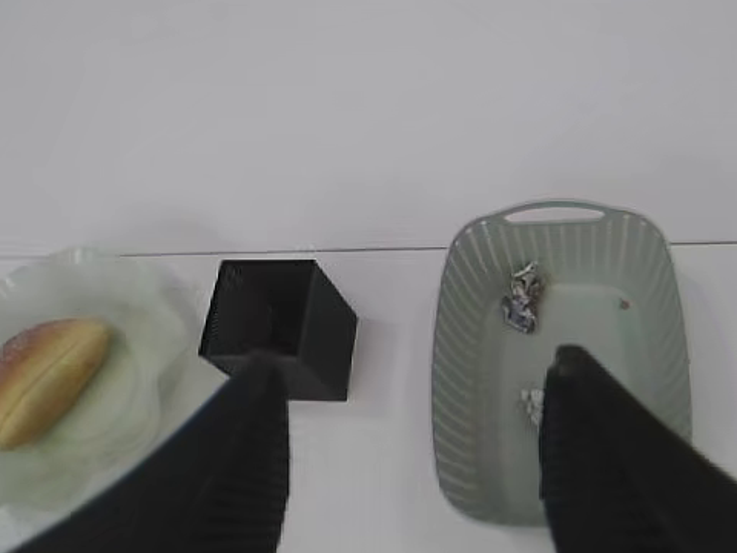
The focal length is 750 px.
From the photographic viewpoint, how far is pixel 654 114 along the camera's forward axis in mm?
621

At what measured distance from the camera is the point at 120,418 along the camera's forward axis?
64.2 centimetres

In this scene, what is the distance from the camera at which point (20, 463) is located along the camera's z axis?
2.088 ft

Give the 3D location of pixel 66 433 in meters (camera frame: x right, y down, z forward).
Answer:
(-0.245, 0.127, 0.651)

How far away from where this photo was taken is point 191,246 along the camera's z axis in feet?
2.30

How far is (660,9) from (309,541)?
1.772 feet

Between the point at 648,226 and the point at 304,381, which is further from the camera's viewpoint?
the point at 304,381

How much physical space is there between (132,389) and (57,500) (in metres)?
0.10

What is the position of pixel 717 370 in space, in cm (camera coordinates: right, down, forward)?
(24.5, 6.6, 52.5)

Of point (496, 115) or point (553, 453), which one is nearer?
point (553, 453)

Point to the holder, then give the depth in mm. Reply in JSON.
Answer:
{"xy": [280, 324], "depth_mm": 628}

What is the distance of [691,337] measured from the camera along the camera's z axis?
54.1 centimetres

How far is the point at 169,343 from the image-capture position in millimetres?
643

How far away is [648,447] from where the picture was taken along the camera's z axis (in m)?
0.09

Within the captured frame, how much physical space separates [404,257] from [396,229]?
0.092 feet

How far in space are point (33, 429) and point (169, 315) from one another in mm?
133

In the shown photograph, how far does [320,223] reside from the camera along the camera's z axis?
671 millimetres

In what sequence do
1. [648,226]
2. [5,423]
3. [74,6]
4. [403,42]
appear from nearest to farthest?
1. [648,226]
2. [5,423]
3. [403,42]
4. [74,6]
